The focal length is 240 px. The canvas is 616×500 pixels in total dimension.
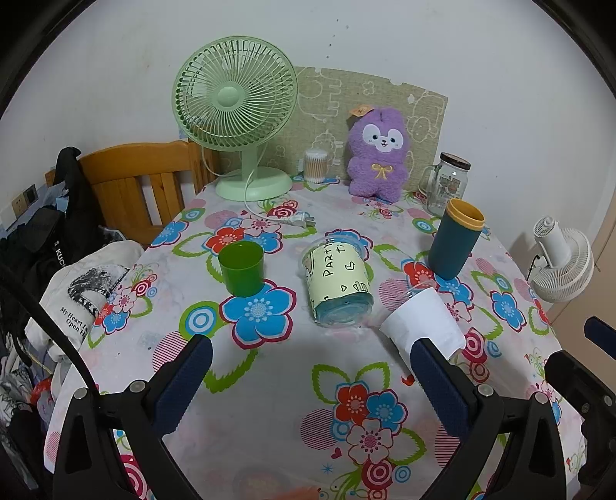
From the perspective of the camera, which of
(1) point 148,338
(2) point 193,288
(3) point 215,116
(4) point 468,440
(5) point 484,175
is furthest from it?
(5) point 484,175

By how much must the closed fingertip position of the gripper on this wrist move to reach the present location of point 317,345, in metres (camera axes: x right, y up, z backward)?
(0.008, -0.043, -0.100)

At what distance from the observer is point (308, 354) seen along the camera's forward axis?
0.728 feet

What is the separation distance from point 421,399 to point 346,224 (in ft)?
0.999

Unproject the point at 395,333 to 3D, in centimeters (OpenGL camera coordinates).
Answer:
(7.8, -5.9, -20.0)

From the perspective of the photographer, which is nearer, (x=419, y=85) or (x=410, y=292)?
(x=410, y=292)

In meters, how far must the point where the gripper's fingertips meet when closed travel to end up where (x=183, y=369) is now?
0.073

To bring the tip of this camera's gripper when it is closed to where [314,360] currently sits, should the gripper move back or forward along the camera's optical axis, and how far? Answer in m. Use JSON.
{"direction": "forward", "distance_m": 0.087}

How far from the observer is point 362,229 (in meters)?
0.401

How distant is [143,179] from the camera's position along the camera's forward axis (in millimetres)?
579

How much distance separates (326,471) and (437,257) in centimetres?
30.3

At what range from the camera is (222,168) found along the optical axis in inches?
22.75

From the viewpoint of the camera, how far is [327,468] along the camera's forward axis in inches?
5.46

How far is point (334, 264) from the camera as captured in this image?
0.735 feet

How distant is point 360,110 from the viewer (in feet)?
1.437

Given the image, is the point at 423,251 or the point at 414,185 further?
the point at 414,185

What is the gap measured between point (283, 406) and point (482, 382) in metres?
0.218

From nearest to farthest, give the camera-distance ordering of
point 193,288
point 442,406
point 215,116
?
point 442,406
point 193,288
point 215,116

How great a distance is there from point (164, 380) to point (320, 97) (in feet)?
1.931

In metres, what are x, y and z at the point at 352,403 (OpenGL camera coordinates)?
(0.038, -0.121, -0.185)

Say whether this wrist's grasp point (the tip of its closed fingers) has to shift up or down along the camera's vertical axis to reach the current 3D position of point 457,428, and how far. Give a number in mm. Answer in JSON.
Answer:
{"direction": "down", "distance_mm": 23}

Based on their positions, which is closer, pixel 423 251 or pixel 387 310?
pixel 387 310

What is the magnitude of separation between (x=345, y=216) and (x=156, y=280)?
0.335m

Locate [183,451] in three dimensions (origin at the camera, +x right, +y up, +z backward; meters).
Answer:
(-0.107, -0.155, -0.133)

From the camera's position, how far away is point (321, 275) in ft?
0.733

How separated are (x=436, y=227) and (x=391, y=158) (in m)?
0.173

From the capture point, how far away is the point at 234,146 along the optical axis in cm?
37.2
